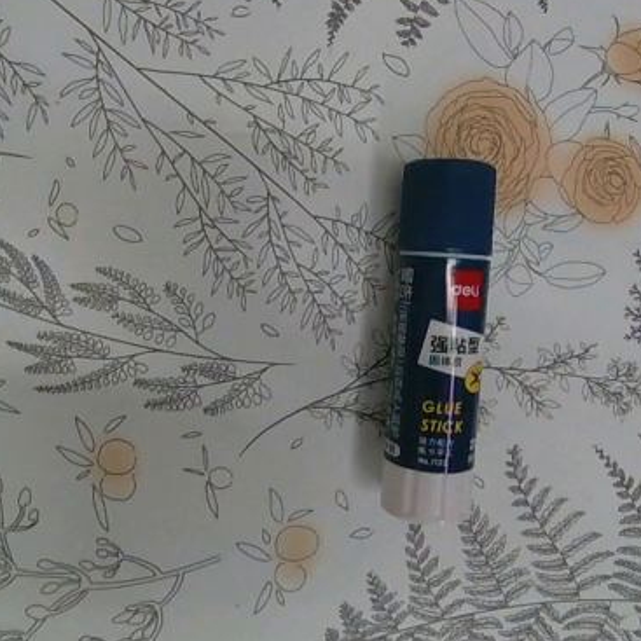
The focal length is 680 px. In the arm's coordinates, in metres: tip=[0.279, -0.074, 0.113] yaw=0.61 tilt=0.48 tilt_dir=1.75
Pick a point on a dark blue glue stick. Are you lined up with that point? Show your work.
Dark blue glue stick: pixel (446, 240)
Going straight down, the gripper lands at: (230, 399)
Error right in the image ≈ 0.054 m
Error up in the image ≈ 0.043 m
Image right, in the arm's axes = (cos(yaw), sin(yaw)) = (cos(0.61), sin(0.61)) = (0.820, 0.573)
Image up, in the arm's axes = (-sin(yaw), cos(yaw)) = (-0.573, 0.820)
Move = error right * image right + error up * image up = 0.054 * (0.820, 0.573) + 0.043 * (-0.573, 0.820) = (0.020, 0.066) m
Goal = tip + move = (0.279, -0.074) + (0.020, 0.066) = (0.299, -0.008) m
Distance to move = sqrt(0.020^2 + 0.066^2) = 0.069 m
Lined up (within 0.02 m)? 0.069 >= 0.02, so no
